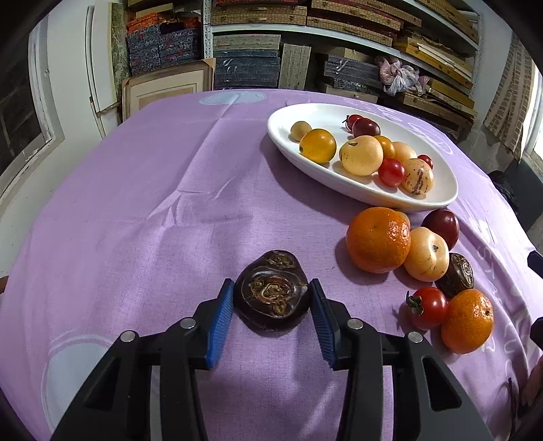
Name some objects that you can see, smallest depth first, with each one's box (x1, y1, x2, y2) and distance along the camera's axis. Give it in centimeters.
- red cherry tomato: [406, 287, 448, 330], 9.7 cm
- pale yellow fruit: [403, 227, 449, 282], 11.7 cm
- white oval plate: [267, 103, 458, 212], 14.4 cm
- pale yellow fruit: [401, 158, 434, 195], 17.4 cm
- pale yellow fruit: [339, 135, 383, 176], 17.8 cm
- red cherry tomato: [378, 158, 405, 187], 18.0 cm
- pale yellow fruit: [299, 129, 337, 164], 18.8 cm
- pale yellow fruit: [392, 141, 417, 164], 20.5 cm
- pale yellow fruit: [290, 121, 312, 142], 23.2 cm
- red cherry tomato: [352, 118, 381, 137], 23.9 cm
- red cherry tomato: [343, 114, 364, 131], 27.1 cm
- wooden picture frame: [122, 59, 215, 121], 89.0 cm

